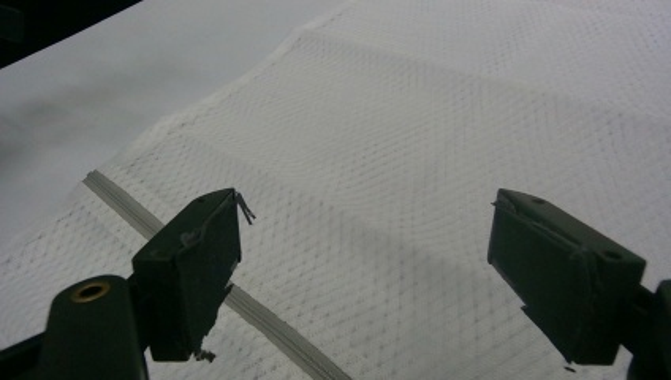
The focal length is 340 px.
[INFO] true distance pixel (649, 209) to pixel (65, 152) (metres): 0.399
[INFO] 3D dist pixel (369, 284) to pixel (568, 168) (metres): 0.139
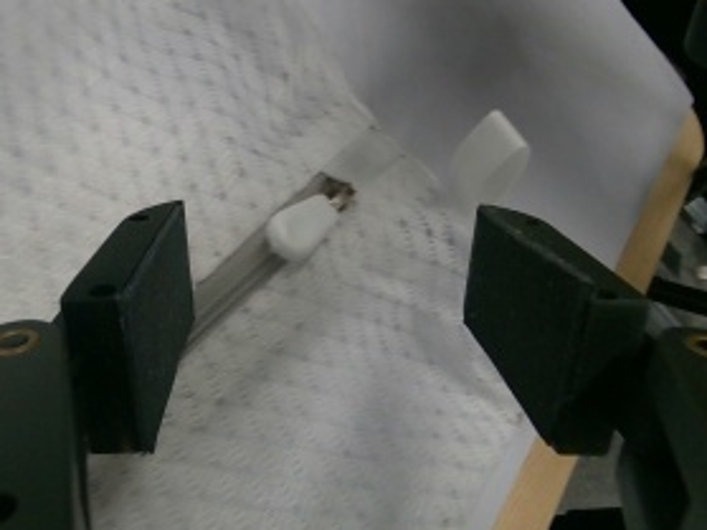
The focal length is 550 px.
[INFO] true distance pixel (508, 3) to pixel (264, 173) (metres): 0.138
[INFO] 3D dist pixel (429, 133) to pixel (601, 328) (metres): 0.112
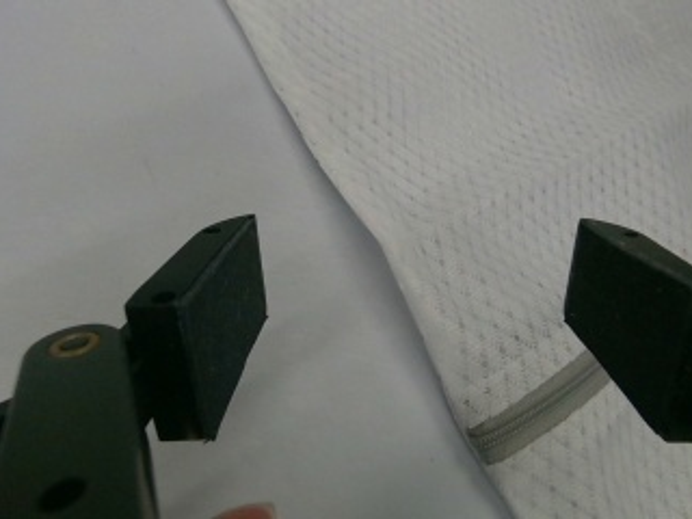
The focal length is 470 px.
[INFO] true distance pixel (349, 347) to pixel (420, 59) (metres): 0.122
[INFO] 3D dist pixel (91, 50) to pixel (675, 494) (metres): 0.243
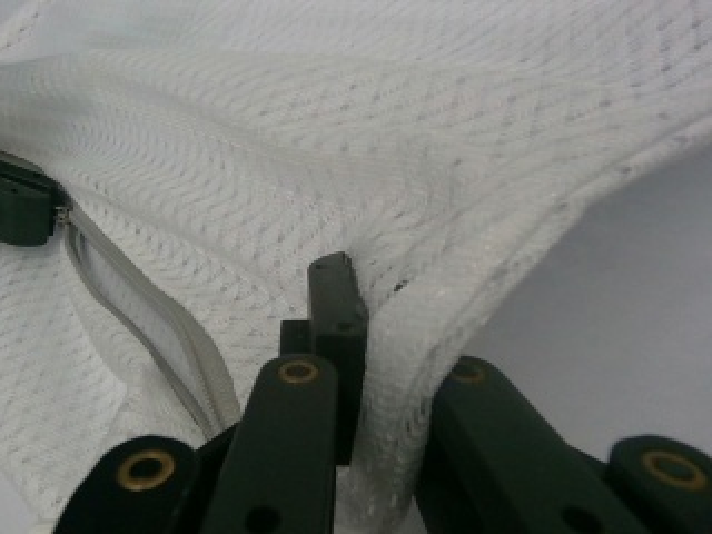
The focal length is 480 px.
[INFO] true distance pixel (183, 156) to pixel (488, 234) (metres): 0.130
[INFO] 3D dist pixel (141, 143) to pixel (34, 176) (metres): 0.046
